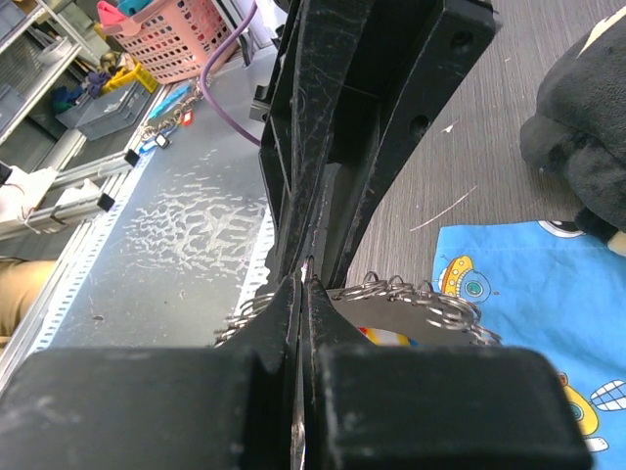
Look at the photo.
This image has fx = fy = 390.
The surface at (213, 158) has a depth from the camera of 64.7 centimeters.
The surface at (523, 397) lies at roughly 3.2 centimeters from the camera.
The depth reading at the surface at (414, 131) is 15.3 centimeters.
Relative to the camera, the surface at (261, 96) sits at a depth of 19.8 centimeters.
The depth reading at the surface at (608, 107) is 23.7 centimeters.
